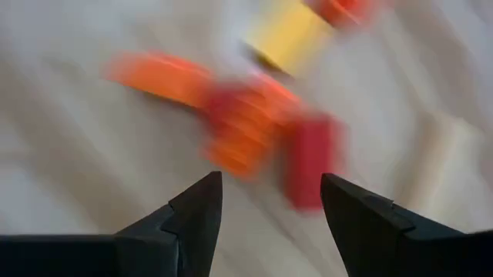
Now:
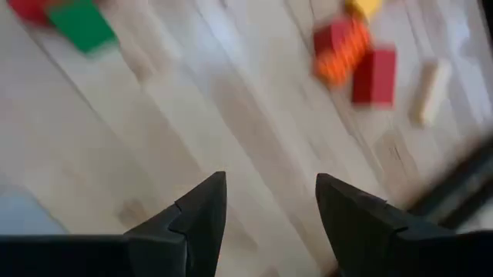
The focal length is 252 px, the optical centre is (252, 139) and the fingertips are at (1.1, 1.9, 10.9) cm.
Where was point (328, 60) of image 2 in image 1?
[225, 139]
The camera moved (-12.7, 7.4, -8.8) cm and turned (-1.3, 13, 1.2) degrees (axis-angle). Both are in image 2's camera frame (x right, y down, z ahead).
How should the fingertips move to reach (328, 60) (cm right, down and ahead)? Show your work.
Same point in image 1: (225, 139)
Lens distortion: small
Corrected for the turn = (225, 139) rotated by (1.3, -13, -1.2) degrees = (165, 134)
Disparity in x = 165 - 328 = -163 px
Pixels from centre = 165 - 252 = -87 px
Depth = (focal length * move right - pixels from centre * move ahead) / disparity = (252 * (-12.7) - (-87) * (-8.8)) / (-163) = (-3200.4 - 765.6) / (-163) = -3966 / (-163) = 24.3 cm
Right of the camera: about 7.5 cm
Down from the camera: about -7.8 cm
Offset = (right, down, depth) - fingertips = (7.5, -7.8, 24.3) - (1.1, 1.9, 10.9) = (6.4, -9.7, 13.4) cm
Would closing now pinch that exact spot? no
